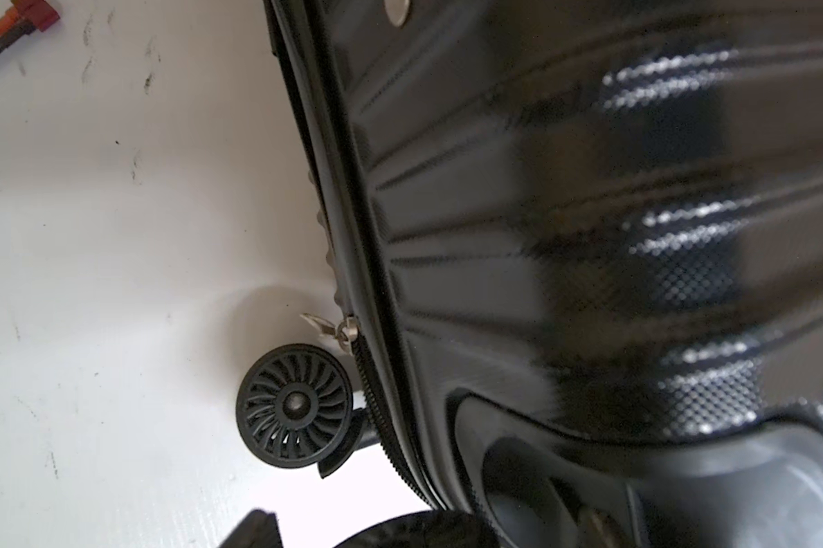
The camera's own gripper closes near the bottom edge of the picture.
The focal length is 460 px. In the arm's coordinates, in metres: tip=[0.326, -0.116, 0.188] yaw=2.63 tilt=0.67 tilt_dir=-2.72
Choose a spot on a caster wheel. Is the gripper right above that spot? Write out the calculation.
Caster wheel: at (295, 395)
Going straight down, the gripper lands at: (304, 396)
Gap right in the picture ≈ -0.004 m
Gap up in the picture ≈ 0.000 m
Picture right, in the arm's axes = (cos(yaw), sin(yaw)) = (cos(2.63), sin(2.63)) = (-0.872, 0.490)
Picture up, in the arm's axes = (-sin(yaw), cos(yaw)) = (-0.490, -0.872)
Move = gap right × picture right + gap up × picture up = -0.004 × (-0.872, 0.490) + 0.000 × (-0.490, -0.872) = (0.003, -0.002) m
Goal = tip + move = (0.326, -0.116) + (0.003, -0.002) = (0.329, -0.118) m
Length of the move = √(0.003² + (-0.002)²) = 0.004 m
Lined up (within 0.02 m)? 0.004 < 0.02, so yes
